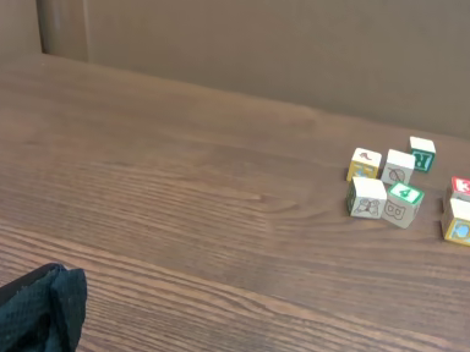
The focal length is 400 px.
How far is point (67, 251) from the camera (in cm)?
31.5
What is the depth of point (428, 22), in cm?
54.9
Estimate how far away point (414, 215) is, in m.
0.388
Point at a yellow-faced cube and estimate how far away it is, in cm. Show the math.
Position in the image: (463, 221)
Edge pixels: (459, 242), (469, 202)
Span in pixels = sqrt((469 - 459)^2 + (242 - 202)^2) = 41 px
True span ≈ 4.1 cm
Distance = focal length * true span / span in pixels = 400 * 4.1 / 41 = 40.0 cm
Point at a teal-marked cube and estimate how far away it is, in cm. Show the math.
Position in the image: (421, 146)
Edge pixels: (422, 138), (422, 171)
Span in pixels = 171 - 138 = 33 px
True span ≈ 4.1 cm
Distance = focal length * true span / span in pixels = 400 * 4.1 / 33 = 49.7 cm
